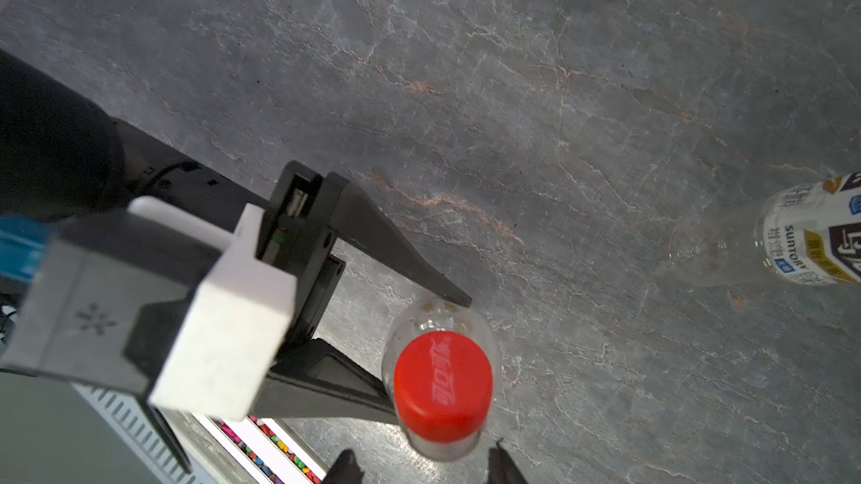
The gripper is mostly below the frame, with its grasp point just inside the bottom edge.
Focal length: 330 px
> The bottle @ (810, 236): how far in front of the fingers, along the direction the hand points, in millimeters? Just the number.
123
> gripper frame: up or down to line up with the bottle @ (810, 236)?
up
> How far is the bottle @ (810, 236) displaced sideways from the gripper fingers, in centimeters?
22.7 to the right
